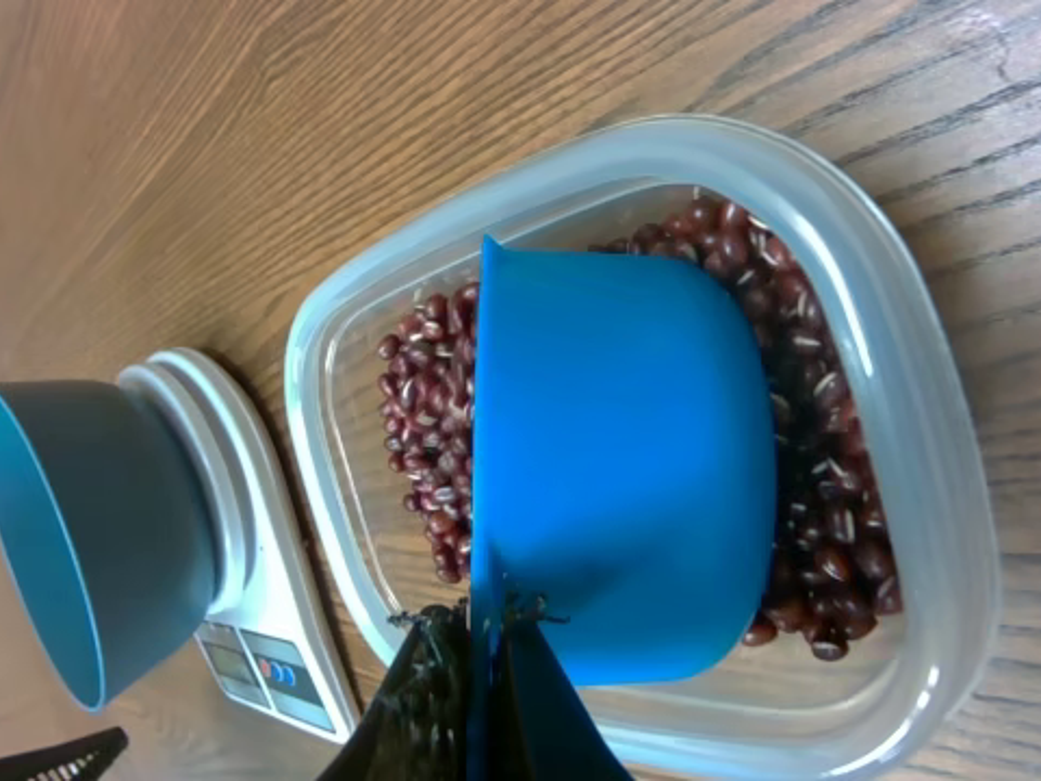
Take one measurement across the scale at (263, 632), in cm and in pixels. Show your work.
Physical size ≈ 21.9 cm
Edge pixels: (172, 350), (293, 726)
Size in pixels = sqrt((293 - 172)^2 + (726 - 350)^2) = 395 px
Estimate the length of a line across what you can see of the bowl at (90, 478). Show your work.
Physical size ≈ 13.9 cm
Edge pixels: (52, 382), (153, 666)
Size in pixels = sqrt((153 - 52)^2 + (666 - 382)^2) = 301 px
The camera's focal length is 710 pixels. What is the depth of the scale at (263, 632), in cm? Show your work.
Depth = focal length * physical size / size in pixels = 710 * 21.9 / 395 = 39.4 cm
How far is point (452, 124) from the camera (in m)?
0.232
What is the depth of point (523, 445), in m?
0.105
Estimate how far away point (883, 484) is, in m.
0.097
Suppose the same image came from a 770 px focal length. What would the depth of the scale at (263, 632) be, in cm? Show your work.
Depth = focal length * physical size / size in pixels = 770 * 21.9 / 395 = 42.7 cm
